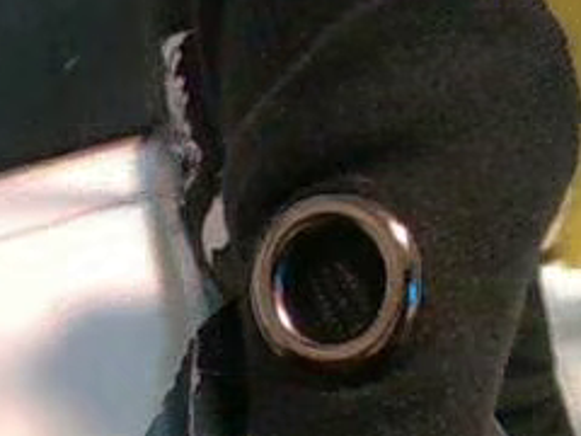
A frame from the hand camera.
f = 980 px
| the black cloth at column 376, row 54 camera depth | 7.1 cm |
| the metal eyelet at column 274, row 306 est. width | 1.2 cm |
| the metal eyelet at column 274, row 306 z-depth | 7.0 cm |
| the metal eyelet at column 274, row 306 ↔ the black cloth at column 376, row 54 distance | 2.0 cm |
